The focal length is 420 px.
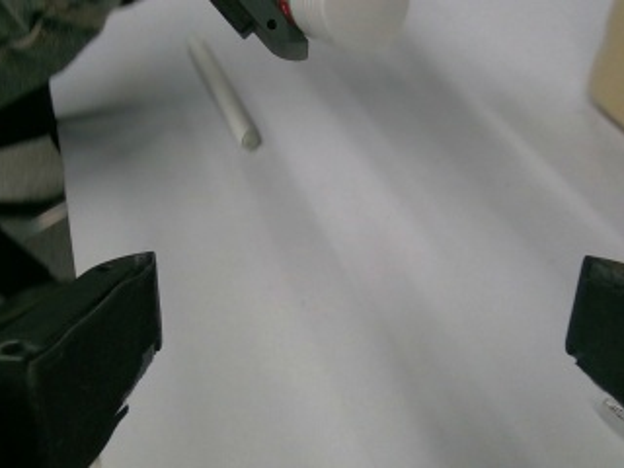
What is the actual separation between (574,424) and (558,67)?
0.630 feet

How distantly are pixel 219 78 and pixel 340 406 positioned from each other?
25.1 centimetres

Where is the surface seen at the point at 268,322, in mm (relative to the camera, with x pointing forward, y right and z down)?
(226, -23, 47)

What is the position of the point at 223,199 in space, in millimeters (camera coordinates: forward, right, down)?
(274, -57, -22)

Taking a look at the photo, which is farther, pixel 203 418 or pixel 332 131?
pixel 332 131

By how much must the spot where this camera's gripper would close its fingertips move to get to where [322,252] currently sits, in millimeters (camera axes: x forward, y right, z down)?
(122, -5, 2)

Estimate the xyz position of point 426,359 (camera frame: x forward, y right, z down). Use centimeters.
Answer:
(19.3, 5.3, 5.8)

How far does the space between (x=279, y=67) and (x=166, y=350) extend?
213mm

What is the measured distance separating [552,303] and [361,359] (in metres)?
0.090

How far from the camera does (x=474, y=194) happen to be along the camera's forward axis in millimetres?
222

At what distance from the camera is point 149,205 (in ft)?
0.956

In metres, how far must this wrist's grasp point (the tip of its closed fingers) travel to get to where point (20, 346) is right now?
0.075

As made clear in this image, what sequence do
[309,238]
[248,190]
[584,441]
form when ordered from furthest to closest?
[248,190] > [309,238] > [584,441]

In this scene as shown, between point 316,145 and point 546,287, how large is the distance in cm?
15.4

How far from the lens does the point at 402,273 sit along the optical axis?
0.706 ft

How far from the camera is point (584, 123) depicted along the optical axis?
0.221 m

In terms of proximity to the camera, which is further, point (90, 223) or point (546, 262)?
point (90, 223)

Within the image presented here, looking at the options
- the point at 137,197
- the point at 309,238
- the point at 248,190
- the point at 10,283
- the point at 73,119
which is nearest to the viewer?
the point at 309,238

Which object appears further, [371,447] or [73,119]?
[73,119]

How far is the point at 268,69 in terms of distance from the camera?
0.318 meters

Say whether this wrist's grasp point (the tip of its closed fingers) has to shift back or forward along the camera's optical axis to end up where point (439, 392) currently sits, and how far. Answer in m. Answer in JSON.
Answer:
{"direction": "forward", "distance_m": 0.073}

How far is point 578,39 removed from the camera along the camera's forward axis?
0.805ft

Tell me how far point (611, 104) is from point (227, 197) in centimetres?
21.9

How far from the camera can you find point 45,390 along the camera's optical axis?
0.187 ft

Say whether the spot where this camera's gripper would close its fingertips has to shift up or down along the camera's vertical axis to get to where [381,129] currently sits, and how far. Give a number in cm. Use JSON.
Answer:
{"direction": "up", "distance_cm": 7.3}

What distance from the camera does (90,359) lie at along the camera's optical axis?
0.220ft

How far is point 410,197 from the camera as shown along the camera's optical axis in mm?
233
